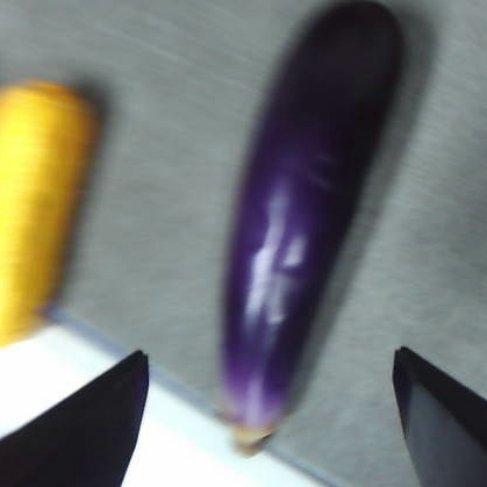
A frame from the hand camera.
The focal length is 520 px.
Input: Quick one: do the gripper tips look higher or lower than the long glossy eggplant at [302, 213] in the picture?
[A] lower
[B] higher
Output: [A]
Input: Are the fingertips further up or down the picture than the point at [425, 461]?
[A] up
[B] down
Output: [A]
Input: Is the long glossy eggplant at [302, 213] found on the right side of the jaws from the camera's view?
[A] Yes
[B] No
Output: [A]
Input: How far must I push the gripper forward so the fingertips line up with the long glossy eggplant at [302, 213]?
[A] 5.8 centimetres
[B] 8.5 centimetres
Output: [B]
